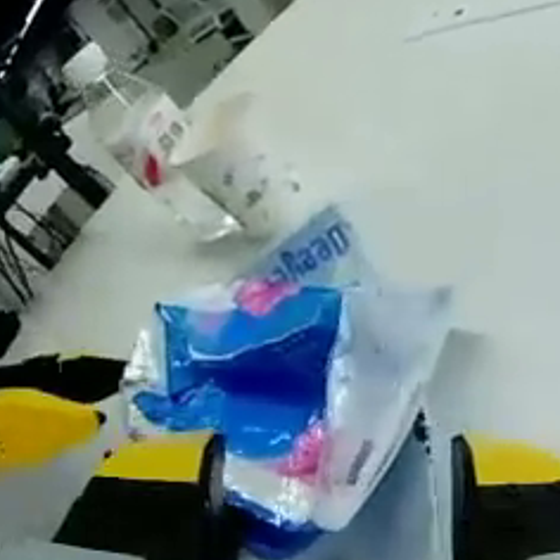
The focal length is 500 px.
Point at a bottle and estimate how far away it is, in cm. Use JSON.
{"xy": [136, 122], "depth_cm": 32.5}
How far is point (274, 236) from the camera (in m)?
0.336
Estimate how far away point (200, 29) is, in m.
4.581
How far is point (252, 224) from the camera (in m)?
0.328
